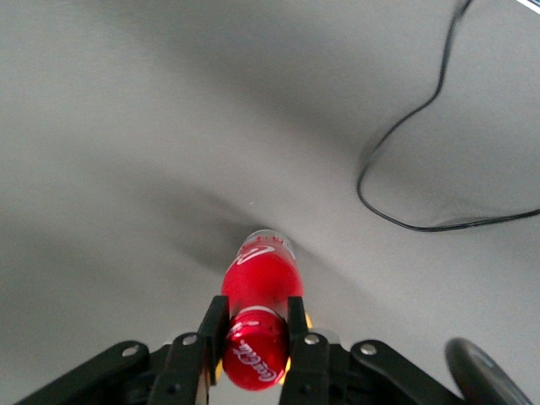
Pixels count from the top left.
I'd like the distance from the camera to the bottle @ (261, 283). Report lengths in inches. roughly 6.4 inches
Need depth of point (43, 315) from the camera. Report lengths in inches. roughly 13.2 inches
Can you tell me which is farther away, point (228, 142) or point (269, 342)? point (228, 142)
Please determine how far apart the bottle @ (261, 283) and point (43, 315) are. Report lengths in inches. roughly 11.8 inches
